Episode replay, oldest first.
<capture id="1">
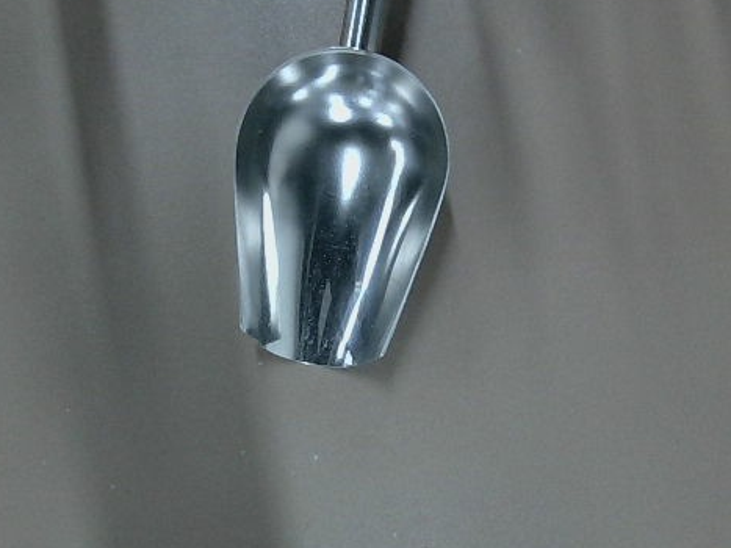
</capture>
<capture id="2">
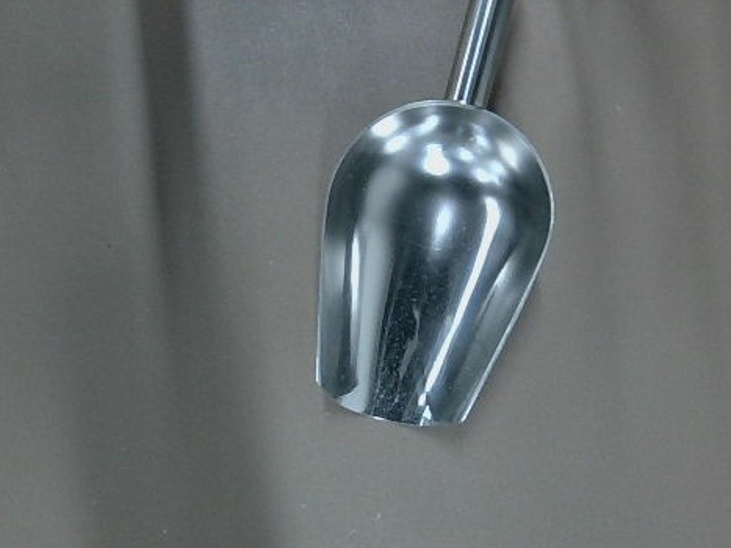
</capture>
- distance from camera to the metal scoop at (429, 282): 12.5 inches
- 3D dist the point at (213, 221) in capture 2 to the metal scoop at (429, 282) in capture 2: 4.3 inches
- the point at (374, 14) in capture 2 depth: 13.9 inches
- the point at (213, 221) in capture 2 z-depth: 13.7 inches
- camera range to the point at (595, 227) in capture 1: 14.2 inches
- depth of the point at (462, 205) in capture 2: 12.2 inches
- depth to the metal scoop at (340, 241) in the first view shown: 13.1 inches
